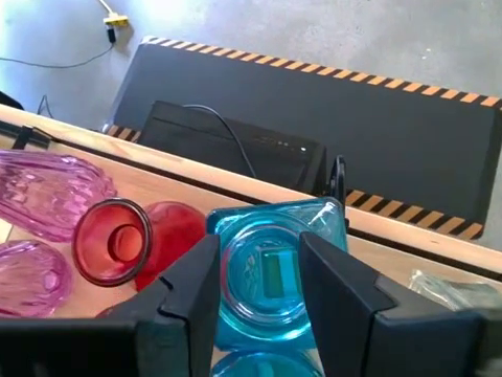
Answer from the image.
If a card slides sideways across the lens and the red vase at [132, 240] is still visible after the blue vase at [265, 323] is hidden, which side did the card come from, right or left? right
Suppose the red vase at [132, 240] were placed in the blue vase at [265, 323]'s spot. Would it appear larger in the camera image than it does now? yes
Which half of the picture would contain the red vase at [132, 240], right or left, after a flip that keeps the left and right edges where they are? left
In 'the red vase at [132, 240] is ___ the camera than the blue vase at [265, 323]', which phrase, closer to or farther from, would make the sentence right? farther from
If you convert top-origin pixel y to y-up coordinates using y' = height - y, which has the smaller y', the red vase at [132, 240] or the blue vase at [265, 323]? the blue vase
